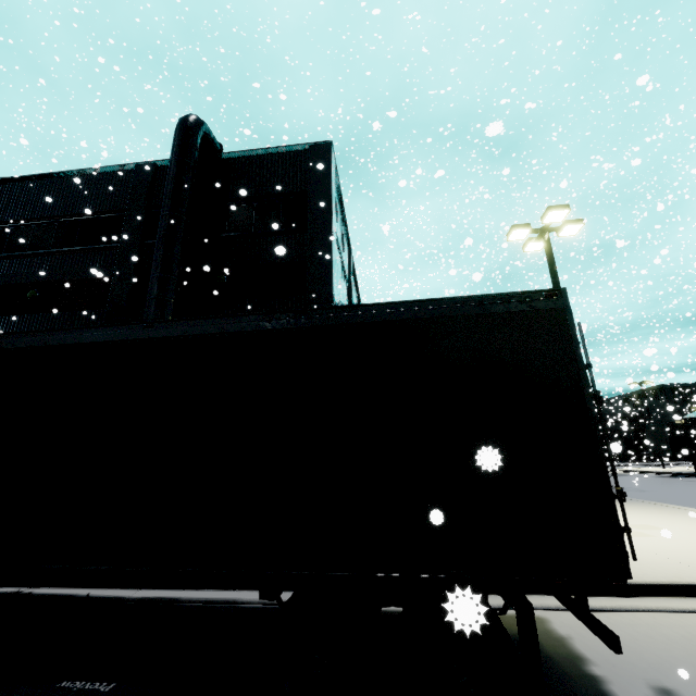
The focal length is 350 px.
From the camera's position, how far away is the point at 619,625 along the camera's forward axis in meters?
4.80

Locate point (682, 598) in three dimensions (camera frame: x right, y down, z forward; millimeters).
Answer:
(5244, 3931, 5457)

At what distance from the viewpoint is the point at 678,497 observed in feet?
57.5

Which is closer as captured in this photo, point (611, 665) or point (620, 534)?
point (620, 534)

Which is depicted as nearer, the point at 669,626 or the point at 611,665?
the point at 611,665

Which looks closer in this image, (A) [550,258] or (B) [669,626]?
(B) [669,626]

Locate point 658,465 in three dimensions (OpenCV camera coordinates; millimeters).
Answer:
(45864, 17430, 51406)

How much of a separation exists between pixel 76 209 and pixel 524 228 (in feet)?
61.8

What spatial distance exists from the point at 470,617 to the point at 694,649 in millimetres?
5212

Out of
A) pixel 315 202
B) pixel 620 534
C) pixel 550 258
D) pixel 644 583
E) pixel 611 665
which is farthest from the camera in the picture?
pixel 315 202

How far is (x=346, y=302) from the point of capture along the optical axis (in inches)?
776

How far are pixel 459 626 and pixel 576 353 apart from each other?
9.88 ft

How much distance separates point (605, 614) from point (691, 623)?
1018mm

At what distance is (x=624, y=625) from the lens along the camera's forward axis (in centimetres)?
480

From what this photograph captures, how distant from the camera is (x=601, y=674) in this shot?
3756mm

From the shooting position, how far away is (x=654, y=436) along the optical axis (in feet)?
104

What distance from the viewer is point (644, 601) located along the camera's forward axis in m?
5.35

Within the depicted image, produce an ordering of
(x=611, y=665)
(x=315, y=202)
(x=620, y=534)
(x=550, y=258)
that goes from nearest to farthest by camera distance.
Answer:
1. (x=620, y=534)
2. (x=611, y=665)
3. (x=550, y=258)
4. (x=315, y=202)

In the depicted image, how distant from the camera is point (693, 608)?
202 inches

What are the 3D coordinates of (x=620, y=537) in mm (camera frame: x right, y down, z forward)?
(2377, 1656, 3037)

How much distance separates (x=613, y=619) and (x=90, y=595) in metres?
8.46

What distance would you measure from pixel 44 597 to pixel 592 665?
848cm

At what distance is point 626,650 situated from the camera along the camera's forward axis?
420cm
